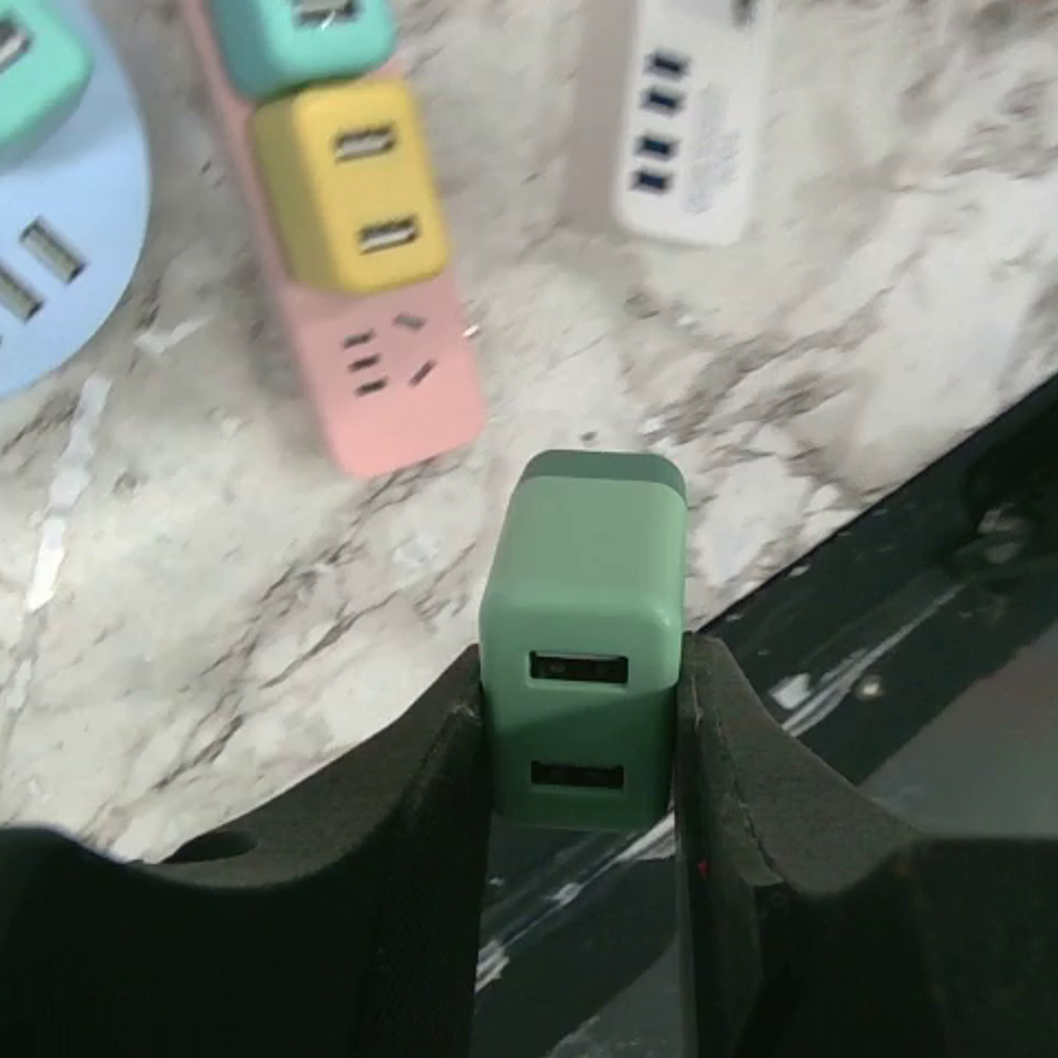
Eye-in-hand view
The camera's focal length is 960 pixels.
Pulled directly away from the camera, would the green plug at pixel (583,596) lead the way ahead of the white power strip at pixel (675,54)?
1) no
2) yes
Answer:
1
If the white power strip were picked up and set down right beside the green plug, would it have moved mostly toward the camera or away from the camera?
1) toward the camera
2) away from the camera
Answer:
1
